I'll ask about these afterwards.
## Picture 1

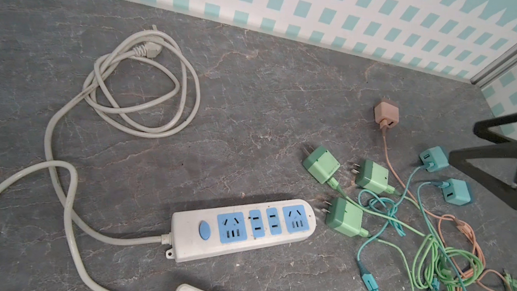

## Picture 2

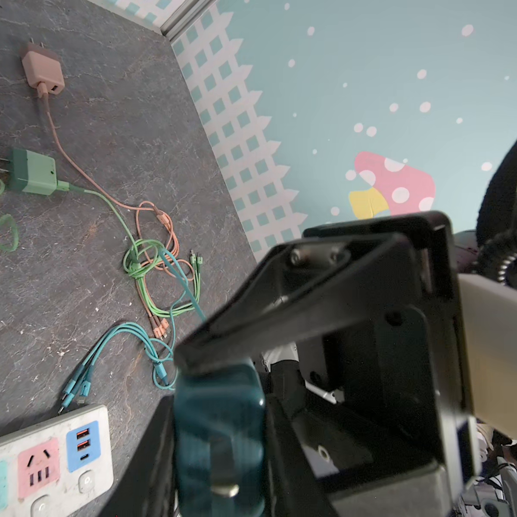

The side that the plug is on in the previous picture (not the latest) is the right.
